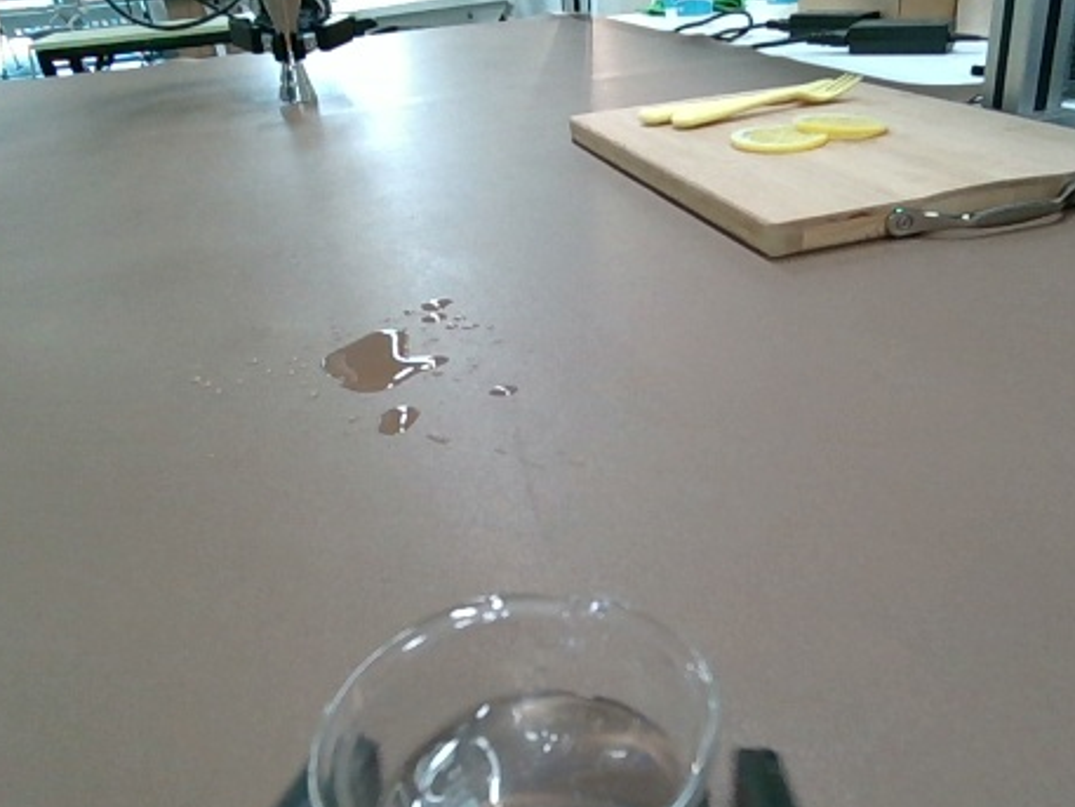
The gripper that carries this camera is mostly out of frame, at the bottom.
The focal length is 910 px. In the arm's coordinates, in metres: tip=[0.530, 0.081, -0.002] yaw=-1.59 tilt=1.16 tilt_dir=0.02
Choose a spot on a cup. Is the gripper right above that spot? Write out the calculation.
Cup: pixel (511, 758)
Spot straight below the gripper: (555, 787)
Error right in the picture: about -0.006 m
Error up in the picture: about -0.005 m, after correcting for the viewing angle (in raw pixels, the point is above the landing spot)
Picture right, in the arm's axes = (cos(yaw), sin(yaw)) = (cos(-1.59), sin(-1.59)) = (-0.019, -1.000)
Picture up, in the arm's axes = (-sin(yaw), cos(yaw)) = (1.000, -0.019)
Move = error right * picture right + error up * picture up = -0.006 * (-0.019, -1.000) + (-0.005) * (1.000, -0.019) = (-0.005, 0.006) m
New position = tip + move = (0.530, 0.081) + (-0.005, 0.006) = (0.525, 0.087) m
Length of the move = sqrt((-0.005)^2 + 0.006^2) = 0.008 m
Lined up (within 0.02 m)? 0.008 < 0.02, so yes
